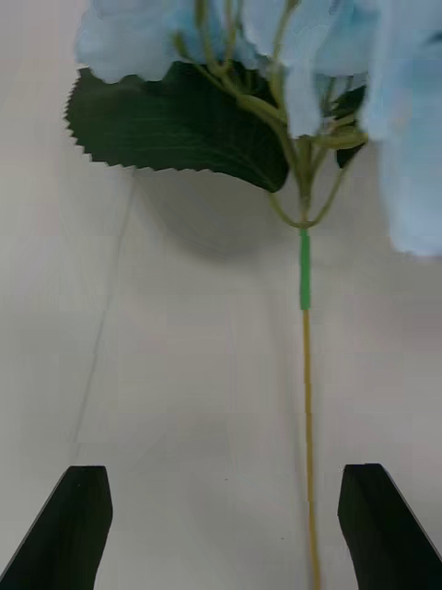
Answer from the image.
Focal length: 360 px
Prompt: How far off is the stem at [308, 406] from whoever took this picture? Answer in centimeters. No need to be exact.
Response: 16 centimeters.

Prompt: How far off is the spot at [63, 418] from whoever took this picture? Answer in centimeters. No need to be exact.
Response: 20 centimeters.

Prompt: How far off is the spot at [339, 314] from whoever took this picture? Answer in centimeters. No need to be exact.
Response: 16 centimeters.

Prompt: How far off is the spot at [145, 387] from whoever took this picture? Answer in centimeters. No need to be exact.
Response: 19 centimeters.

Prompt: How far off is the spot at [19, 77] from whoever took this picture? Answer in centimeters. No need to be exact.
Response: 20 centimeters.

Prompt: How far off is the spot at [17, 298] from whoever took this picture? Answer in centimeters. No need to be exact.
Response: 21 centimeters.

